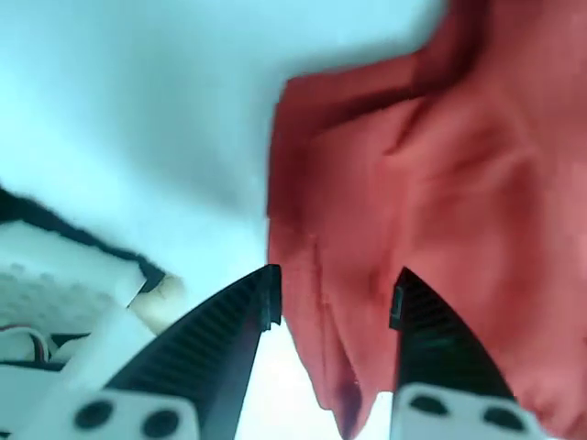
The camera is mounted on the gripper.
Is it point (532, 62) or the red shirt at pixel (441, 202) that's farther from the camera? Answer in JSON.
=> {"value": "red shirt at pixel (441, 202)"}
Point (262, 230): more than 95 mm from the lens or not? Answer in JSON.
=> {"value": true}
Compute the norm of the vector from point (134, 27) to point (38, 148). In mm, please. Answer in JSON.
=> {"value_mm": 57}
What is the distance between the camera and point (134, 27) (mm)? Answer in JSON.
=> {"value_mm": 115}
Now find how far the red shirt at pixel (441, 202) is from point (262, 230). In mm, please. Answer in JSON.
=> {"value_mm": 60}
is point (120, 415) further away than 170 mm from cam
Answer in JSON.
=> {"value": false}
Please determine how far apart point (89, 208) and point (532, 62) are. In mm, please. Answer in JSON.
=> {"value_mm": 146}
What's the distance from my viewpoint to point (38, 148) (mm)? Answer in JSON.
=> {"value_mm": 140}
